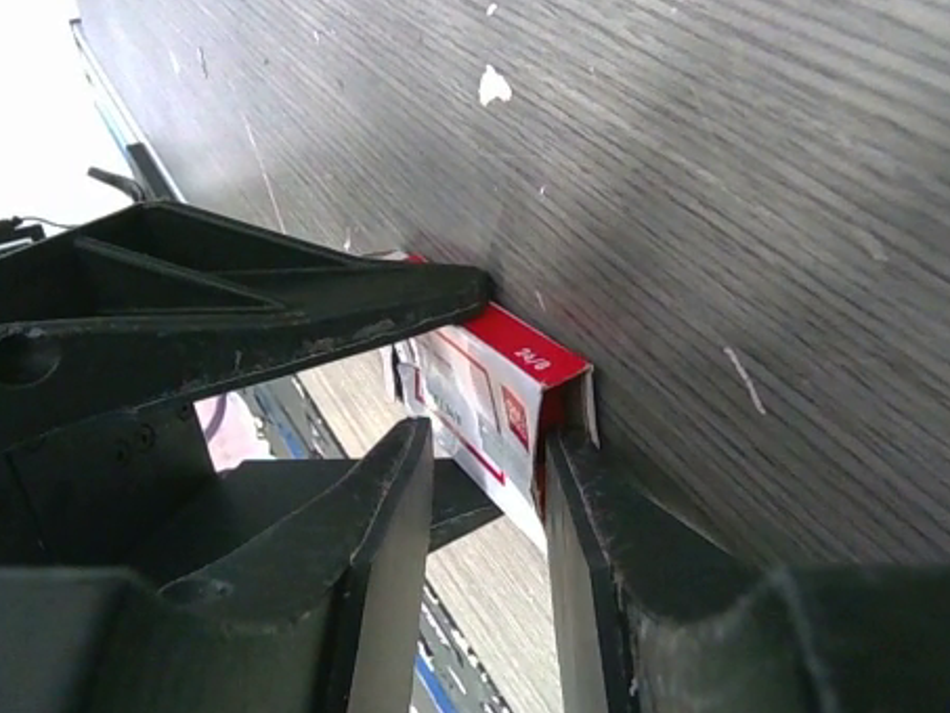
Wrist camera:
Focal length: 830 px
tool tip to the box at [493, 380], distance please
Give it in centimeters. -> 1.0
